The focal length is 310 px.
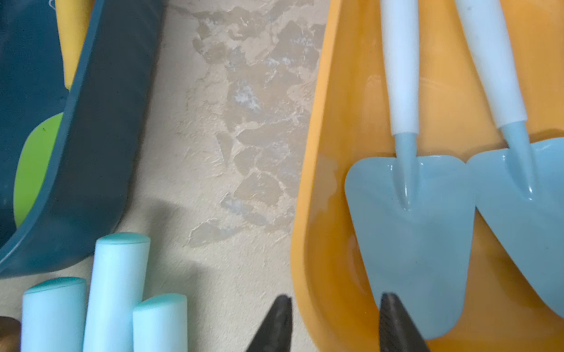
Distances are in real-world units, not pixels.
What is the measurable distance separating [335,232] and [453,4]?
6.83 inches

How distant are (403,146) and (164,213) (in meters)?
0.158

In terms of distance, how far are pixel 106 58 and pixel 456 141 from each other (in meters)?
0.214

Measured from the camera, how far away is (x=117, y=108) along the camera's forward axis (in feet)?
0.667

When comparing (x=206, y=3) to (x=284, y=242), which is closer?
(x=284, y=242)

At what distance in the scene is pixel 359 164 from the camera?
0.181 m

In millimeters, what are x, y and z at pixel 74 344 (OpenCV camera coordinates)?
(-104, 79, 188)

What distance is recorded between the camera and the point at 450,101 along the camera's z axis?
7.22 inches

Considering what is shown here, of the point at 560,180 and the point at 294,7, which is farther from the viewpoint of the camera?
the point at 294,7

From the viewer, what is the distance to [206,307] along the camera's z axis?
200 mm

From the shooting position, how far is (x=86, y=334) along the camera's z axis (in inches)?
7.42

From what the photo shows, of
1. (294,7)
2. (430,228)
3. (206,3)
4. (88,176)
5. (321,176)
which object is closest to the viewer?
(321,176)

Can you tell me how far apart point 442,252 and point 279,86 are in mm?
147

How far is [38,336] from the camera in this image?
0.185 m

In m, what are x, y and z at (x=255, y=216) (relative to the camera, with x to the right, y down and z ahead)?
(-0.015, 0.023, 0.204)

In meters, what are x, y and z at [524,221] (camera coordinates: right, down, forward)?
(0.130, 0.023, 0.148)

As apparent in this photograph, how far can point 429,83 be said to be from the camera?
19.0cm

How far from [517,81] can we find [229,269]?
20.4 centimetres

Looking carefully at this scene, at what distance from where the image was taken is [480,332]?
0.153m

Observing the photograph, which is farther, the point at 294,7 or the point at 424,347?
the point at 294,7

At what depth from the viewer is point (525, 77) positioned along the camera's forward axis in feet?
0.569

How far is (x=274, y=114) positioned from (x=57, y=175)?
0.119 metres

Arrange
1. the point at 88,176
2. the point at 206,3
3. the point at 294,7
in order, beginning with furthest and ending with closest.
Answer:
the point at 206,3 → the point at 294,7 → the point at 88,176
